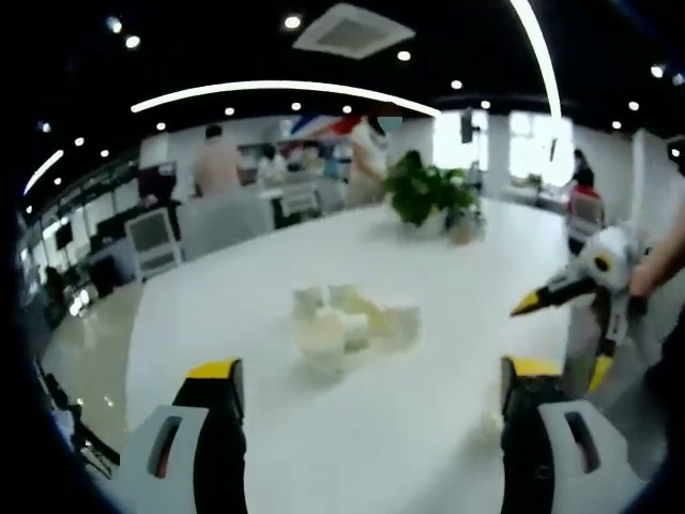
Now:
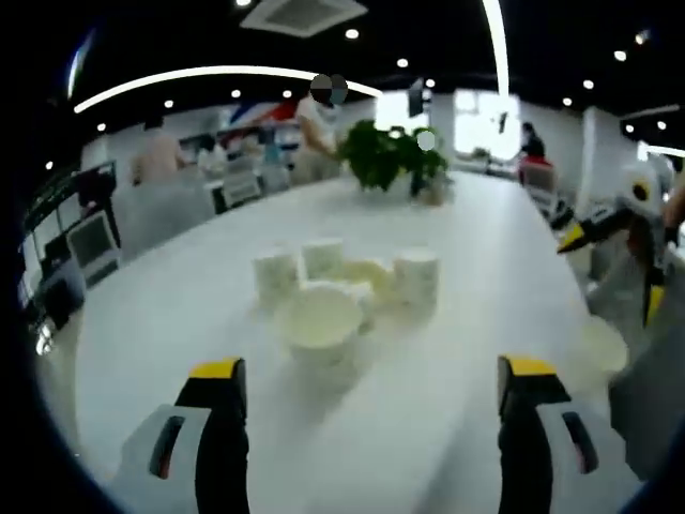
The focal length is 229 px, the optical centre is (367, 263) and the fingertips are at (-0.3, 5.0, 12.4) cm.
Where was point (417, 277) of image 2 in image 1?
[397, 320]
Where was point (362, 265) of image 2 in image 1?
[365, 302]
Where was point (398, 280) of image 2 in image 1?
[387, 318]
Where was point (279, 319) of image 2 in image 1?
[297, 332]
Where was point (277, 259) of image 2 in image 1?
[307, 289]
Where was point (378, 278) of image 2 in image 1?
[373, 314]
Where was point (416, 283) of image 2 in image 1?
[397, 323]
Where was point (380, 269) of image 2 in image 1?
[375, 308]
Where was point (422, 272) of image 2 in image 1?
[399, 317]
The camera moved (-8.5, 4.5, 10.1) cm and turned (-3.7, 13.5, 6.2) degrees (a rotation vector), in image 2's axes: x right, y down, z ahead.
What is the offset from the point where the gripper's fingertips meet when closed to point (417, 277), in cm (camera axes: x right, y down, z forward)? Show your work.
Same point in image 1: (397, 320)
Lens distortion: small
Corrected for the turn = (397, 320) rotated by (3.7, -13.5, -6.2) degrees = (348, 304)
Parallax in x = 348 - 417 = -69 px
Pixels from centre = 348 - 367 = -19 px
Depth = (focal length * move right - pixels from centre * move ahead) / parallax = (229 * (-8.5) - (-19) * 10.1) / (-69) = (-1946.5 - (-191.9)) / (-69) = -1754.6 / (-69) = 25.4 cm
Right of the camera ≈ 5.8 cm
Down from the camera ≈ 1.6 cm
From the fingertips = (right, down, depth) - fingertips = (5.8, 1.6, 25.4) - (-0.3, 5.0, 12.4) = (6.1, -3.4, 13.0) cm
Would the fingertips close on that exact spot? no
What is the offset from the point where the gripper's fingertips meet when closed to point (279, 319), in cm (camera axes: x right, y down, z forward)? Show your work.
Same point in image 1: (297, 332)
Lens distortion: too large to triangulate
Estimated depth ≈ 17.8 cm
Right of the camera ≈ -7.3 cm
Down from the camera ≈ 4.7 cm
From the fingertips = (right, down, depth) - fingertips = (-7.3, 4.7, 17.8) - (-0.3, 5.0, 12.4) = (-7.0, -0.3, 5.4) cm
Would the fingertips close on that exact spot? no
